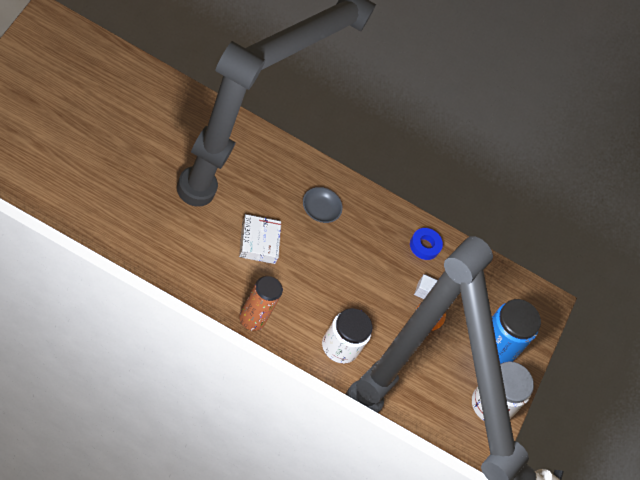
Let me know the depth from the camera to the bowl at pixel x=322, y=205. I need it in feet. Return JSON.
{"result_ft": 10.7}
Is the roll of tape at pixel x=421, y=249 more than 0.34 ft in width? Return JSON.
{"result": false}
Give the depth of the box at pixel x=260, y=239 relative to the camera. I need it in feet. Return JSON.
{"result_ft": 10.3}
